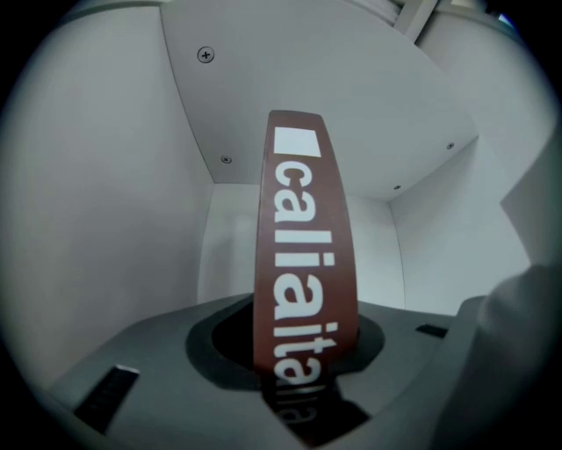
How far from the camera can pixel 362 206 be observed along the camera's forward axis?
9.55 inches

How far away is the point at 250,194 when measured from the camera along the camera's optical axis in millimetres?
213

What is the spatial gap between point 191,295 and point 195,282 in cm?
1.8

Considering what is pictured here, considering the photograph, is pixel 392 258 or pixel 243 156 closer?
pixel 243 156

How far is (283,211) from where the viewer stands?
0.059 meters

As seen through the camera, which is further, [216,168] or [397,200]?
[397,200]

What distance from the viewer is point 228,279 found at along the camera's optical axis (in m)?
0.171

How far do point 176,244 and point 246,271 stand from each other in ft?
0.326

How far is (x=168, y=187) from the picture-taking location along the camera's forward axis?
0.088 meters

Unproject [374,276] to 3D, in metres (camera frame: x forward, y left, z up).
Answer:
(0.205, -0.169, -0.095)

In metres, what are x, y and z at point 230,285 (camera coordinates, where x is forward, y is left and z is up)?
(0.169, 0.072, -0.085)

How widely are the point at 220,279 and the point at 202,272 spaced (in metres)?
0.027

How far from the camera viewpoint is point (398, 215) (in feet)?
0.801

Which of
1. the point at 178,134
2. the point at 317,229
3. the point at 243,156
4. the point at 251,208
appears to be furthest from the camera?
the point at 251,208

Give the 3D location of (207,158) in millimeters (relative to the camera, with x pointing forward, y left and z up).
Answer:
(153, 99, 88)

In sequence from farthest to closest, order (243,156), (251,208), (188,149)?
(251,208) > (243,156) > (188,149)

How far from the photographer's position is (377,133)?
0.114m

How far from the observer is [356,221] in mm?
231

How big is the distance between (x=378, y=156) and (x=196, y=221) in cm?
25.5

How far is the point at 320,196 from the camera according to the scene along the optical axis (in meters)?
0.061

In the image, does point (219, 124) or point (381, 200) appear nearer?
point (219, 124)

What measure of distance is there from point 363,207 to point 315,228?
242mm

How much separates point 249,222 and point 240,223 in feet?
0.049
